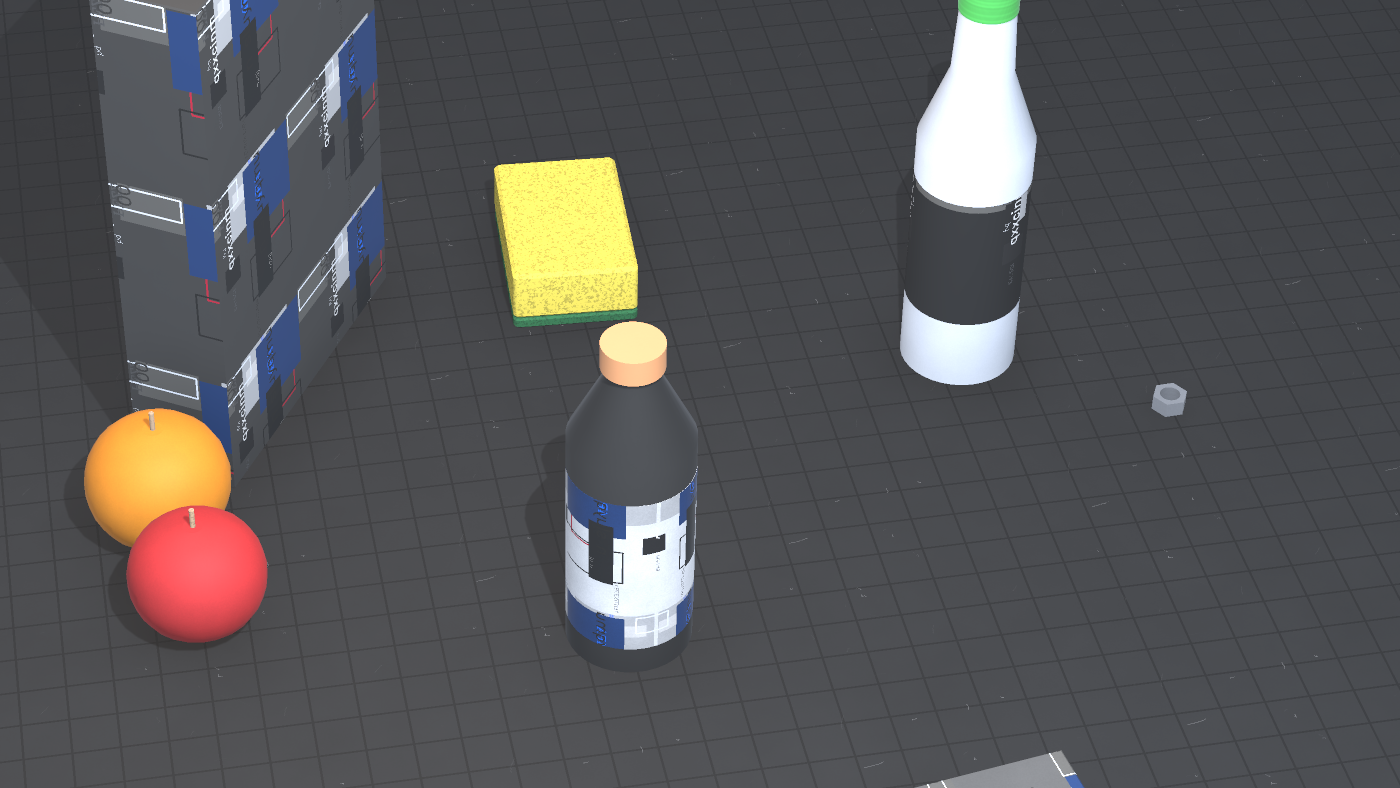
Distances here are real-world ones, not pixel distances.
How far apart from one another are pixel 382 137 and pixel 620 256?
8.15 inches

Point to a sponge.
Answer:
(565, 242)

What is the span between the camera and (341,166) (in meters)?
1.745

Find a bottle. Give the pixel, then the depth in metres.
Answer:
[970,206], 1.716 metres

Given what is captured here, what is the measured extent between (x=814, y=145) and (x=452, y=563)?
400mm

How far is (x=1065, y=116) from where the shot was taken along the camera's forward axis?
6.490 ft

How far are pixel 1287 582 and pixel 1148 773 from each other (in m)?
0.154

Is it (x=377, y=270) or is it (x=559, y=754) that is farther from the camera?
(x=377, y=270)

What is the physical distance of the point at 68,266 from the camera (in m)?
1.848

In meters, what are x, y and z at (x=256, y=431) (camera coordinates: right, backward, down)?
(-0.222, -1.722, 0.019)

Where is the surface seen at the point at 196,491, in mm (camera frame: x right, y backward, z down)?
(-240, -1641, 46)

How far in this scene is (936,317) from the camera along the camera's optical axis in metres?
1.766

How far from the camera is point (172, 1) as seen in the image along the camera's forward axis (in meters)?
1.540

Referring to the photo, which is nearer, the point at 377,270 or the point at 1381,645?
the point at 1381,645

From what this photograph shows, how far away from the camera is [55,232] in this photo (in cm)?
187.1

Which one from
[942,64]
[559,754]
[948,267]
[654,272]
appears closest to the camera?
[559,754]

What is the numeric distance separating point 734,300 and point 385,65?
0.965 feet

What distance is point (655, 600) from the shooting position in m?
1.594

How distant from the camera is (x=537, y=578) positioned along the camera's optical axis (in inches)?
65.69
